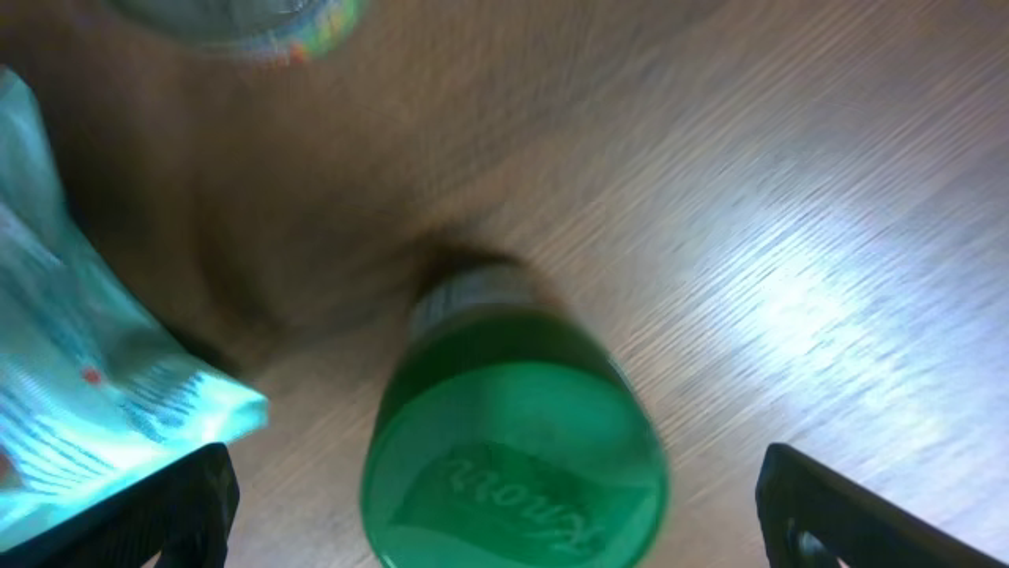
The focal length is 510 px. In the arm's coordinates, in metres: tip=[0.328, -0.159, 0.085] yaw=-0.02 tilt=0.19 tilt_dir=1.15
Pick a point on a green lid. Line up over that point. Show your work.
Green lid: at (516, 482)
Spot straight below the gripper: (496, 445)
Offset right in the picture ~ 0.004 m
Offset up in the picture ~ -0.009 m
Picture right, in the arm's axes = (cos(yaw), sin(yaw)) = (cos(-0.02), sin(-0.02)) = (1.000, -0.020)
Picture up, in the arm's axes = (-sin(yaw), cos(yaw)) = (0.020, 1.000)
Move = offset right * picture right + offset up * picture up = 0.004 * (1.000, -0.020) + (-0.009) * (0.020, 1.000) = (0.004, -0.009) m
New position = tip + move = (0.328, -0.159) + (0.004, -0.009) = (0.332, -0.168) m
Distance to move = sqrt(0.004**2 + (-0.009)**2) = 0.010 m
Lined up to begin with (within 0.02 m)? 0.010 < 0.02, so yes
